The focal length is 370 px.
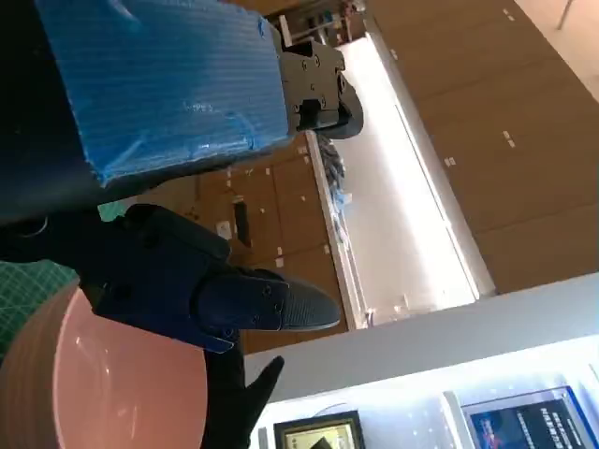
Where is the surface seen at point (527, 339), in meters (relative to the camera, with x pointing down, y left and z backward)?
(0.289, -0.589, -0.935)

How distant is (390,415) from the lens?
3.679 ft

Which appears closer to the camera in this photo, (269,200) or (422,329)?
(422,329)

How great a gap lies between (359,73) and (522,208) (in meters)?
1.557

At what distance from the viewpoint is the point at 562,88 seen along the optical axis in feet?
6.992

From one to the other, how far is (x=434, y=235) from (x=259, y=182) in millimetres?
1047

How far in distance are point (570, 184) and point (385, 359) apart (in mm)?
1547

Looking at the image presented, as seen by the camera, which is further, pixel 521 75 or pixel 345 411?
pixel 521 75

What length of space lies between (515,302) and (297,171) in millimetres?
1392

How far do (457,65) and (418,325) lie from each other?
2.040 metres

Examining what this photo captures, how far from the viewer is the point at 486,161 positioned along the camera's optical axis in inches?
79.95

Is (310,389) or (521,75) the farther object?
(521,75)

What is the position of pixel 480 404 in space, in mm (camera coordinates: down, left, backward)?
(499, -511, -1019)

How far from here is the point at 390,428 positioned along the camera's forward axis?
3.636 feet

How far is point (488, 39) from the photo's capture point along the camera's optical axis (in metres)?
2.430

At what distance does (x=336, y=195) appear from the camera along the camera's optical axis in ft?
7.485

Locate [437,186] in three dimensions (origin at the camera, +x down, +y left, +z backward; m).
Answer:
(-0.230, -0.795, -2.092)

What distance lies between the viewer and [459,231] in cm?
193.2

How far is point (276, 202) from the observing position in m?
2.051

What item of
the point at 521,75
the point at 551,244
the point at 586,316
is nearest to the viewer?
the point at 586,316

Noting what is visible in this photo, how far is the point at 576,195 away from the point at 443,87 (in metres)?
1.010

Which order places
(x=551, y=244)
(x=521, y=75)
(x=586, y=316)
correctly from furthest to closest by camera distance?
(x=521, y=75)
(x=551, y=244)
(x=586, y=316)

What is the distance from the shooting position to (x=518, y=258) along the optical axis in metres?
1.755
